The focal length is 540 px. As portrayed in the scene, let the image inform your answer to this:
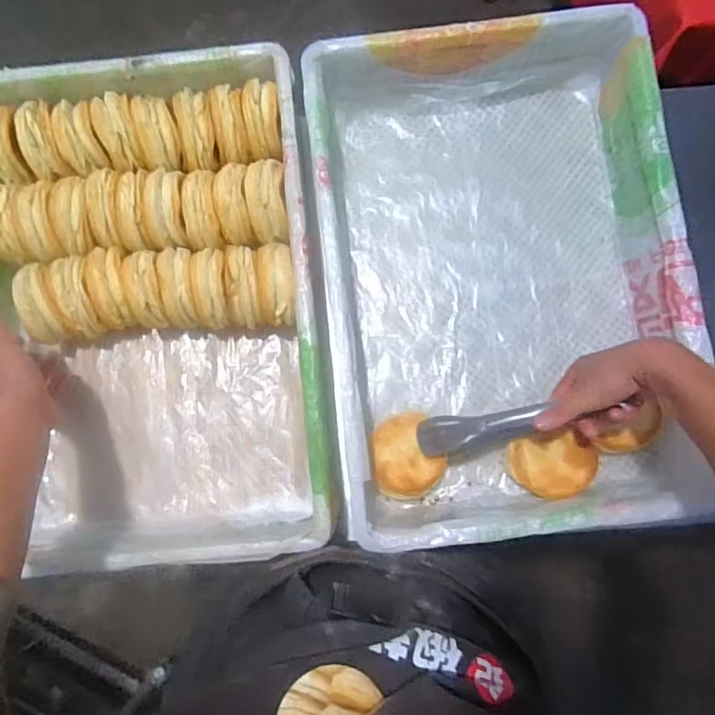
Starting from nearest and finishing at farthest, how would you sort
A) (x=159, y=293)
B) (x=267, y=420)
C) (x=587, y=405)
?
(x=587, y=405) < (x=159, y=293) < (x=267, y=420)

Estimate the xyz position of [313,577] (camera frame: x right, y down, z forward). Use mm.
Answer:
(-39, 196, 481)

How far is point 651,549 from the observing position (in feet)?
1.71

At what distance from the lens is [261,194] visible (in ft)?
2.10

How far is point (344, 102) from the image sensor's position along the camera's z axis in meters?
0.73

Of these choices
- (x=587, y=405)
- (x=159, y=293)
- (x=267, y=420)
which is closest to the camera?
(x=587, y=405)

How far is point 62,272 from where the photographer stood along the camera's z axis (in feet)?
2.12

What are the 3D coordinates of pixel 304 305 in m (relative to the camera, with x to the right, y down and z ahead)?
(-0.061, -0.060, 0.615)

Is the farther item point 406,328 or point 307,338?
point 406,328

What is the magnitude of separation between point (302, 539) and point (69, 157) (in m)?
0.54

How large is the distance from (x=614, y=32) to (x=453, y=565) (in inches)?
26.64

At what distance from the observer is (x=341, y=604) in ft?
1.45

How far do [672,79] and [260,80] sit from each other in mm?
822

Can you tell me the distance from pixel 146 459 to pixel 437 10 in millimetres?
1945

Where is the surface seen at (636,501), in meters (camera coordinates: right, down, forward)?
(0.318, 0.164, 0.616)

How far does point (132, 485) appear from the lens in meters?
0.71

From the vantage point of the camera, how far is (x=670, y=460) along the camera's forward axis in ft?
2.28

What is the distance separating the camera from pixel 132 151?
26.57 inches

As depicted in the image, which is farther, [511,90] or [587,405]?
[511,90]

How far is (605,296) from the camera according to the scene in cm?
73.6

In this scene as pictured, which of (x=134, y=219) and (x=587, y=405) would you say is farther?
(x=134, y=219)

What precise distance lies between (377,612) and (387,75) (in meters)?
0.62

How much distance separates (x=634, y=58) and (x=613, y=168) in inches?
5.21
